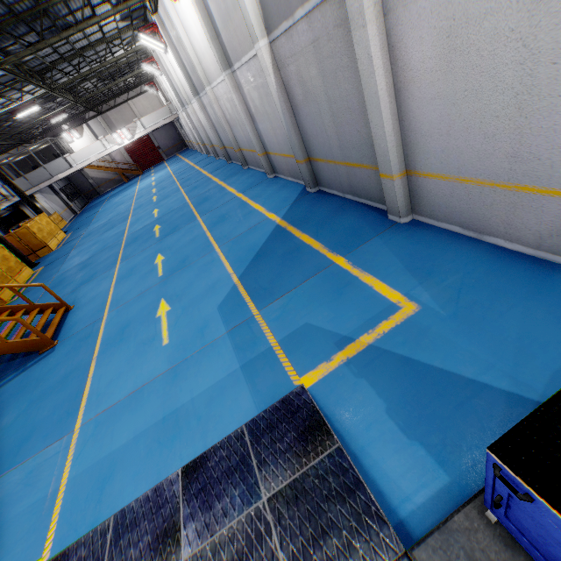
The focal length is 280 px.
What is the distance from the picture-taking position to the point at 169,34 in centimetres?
1492

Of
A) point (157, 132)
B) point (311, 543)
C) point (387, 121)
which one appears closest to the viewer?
point (311, 543)

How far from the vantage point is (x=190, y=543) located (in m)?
2.99

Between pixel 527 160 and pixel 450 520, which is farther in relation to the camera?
pixel 527 160

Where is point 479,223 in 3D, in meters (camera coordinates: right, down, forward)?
(3.25, -0.93, 4.57)

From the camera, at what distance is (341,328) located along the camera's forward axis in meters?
4.50

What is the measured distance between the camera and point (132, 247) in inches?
508

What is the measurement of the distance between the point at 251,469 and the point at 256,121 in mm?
11261

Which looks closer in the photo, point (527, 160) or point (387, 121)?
point (527, 160)

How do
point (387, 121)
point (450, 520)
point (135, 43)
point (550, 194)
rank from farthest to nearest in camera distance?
point (135, 43) → point (387, 121) → point (550, 194) → point (450, 520)

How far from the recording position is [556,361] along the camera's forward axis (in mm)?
2996

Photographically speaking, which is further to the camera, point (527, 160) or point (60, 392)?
point (60, 392)

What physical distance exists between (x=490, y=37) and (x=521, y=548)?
15.8 feet

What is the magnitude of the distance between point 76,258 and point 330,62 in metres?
16.5

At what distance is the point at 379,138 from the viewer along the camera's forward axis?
5145 mm

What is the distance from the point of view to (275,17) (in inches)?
246

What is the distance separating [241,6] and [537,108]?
708 centimetres

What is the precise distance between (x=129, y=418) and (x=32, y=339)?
18.1ft

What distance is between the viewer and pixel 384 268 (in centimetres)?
514

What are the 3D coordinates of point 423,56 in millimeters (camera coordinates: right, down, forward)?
(1979, -3092, 3873)

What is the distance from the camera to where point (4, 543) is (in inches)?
157

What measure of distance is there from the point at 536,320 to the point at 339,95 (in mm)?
5305

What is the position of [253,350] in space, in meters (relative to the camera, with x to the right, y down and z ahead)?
(-0.47, 1.22, 4.90)
